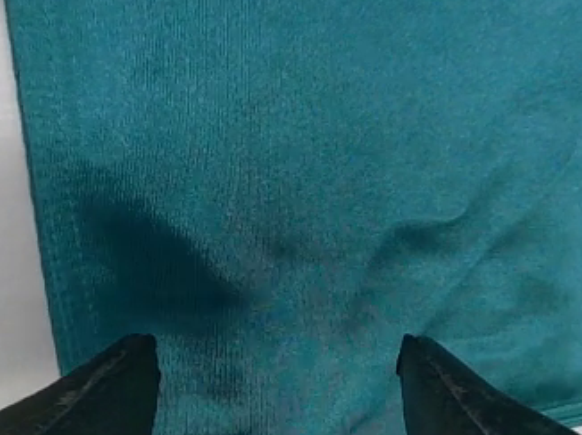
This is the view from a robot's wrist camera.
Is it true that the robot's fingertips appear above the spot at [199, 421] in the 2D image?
Yes
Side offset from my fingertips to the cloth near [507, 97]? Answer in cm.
Right by 5.9 cm
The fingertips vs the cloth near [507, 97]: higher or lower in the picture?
Lower
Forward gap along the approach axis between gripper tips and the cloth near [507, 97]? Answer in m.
~0.069 m
